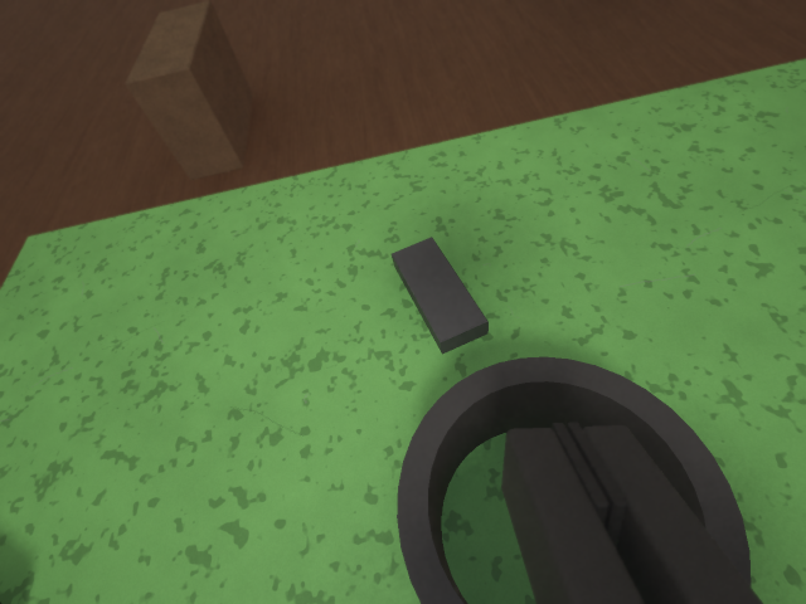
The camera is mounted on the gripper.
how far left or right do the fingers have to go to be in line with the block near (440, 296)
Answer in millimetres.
14 millimetres to the left
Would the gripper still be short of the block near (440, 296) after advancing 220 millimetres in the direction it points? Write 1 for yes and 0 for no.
0
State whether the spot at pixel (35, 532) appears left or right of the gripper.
left
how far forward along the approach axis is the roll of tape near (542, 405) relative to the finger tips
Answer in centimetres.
5.9 centimetres
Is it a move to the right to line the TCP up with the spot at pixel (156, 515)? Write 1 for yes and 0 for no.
0
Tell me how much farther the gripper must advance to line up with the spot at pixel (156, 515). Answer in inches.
2.6 inches
